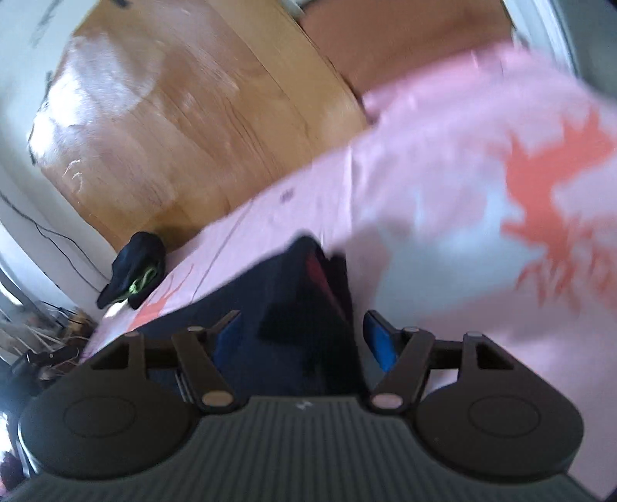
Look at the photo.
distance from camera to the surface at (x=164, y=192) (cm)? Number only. 59.0
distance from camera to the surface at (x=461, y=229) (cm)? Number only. 16.3
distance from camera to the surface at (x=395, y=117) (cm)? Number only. 37.7
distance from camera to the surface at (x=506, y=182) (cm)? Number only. 16.1
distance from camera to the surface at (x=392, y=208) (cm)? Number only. 22.7
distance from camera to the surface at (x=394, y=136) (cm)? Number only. 32.9
